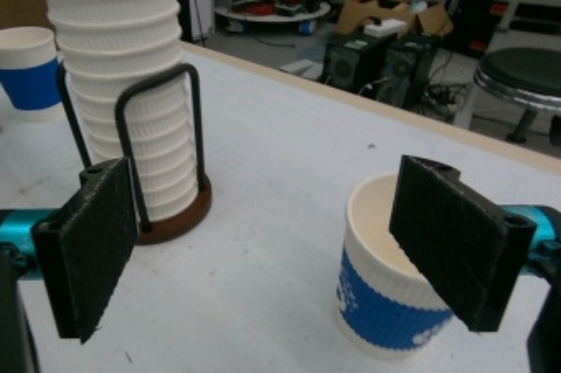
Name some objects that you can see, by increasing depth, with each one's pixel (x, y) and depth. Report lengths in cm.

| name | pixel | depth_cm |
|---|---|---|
| white blue paper cup | [386, 307] | 17.9 |
| white paper cup stack | [108, 47] | 20.0 |
| black wire cup holder | [149, 233] | 28.0 |
| black computer case | [353, 61] | 153.5 |
| black computer case | [408, 60] | 156.8 |

